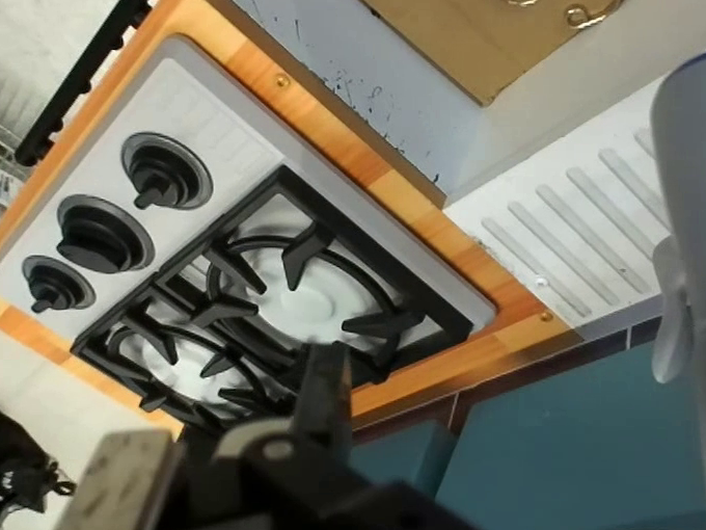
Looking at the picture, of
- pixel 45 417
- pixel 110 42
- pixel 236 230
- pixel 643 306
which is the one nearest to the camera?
pixel 643 306

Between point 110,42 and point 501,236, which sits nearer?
point 501,236

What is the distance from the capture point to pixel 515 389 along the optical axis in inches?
15.63

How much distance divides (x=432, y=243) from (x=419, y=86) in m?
0.090

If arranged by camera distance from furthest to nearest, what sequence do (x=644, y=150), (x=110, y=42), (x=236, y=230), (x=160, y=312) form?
(x=160, y=312) → (x=110, y=42) → (x=236, y=230) → (x=644, y=150)

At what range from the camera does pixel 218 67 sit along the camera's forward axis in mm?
374

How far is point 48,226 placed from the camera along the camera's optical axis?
1.603 ft

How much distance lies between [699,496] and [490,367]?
0.693 feet

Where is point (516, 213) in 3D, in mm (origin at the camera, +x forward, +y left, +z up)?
(382, -83, 26)

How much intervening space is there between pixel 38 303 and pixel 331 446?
440 millimetres

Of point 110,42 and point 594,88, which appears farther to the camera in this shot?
point 110,42

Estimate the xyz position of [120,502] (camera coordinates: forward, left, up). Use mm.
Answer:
(103, 30, -31)

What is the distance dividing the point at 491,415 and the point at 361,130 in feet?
0.535

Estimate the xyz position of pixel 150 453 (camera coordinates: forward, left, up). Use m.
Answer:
(0.114, 0.029, -0.027)

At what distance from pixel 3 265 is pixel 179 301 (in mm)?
133

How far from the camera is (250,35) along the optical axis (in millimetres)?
365

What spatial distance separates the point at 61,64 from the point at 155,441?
1231mm

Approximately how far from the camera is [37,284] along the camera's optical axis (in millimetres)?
518

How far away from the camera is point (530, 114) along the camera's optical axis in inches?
15.34

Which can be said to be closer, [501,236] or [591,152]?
[591,152]

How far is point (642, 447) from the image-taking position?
289 millimetres

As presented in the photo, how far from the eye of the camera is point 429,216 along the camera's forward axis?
0.403 m

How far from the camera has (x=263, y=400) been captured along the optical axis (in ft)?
1.785
